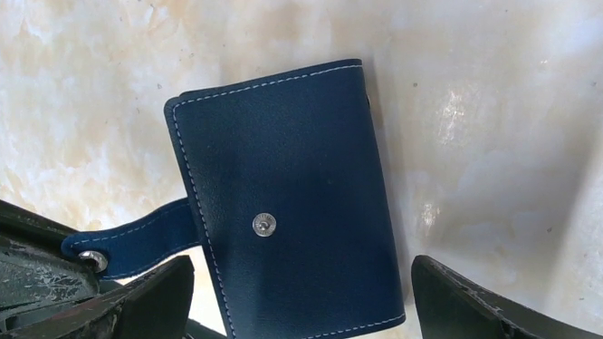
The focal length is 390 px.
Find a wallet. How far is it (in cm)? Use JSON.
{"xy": [284, 211], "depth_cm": 14.7}
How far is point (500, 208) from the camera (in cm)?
14.1
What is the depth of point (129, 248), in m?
0.133
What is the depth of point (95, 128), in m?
0.243
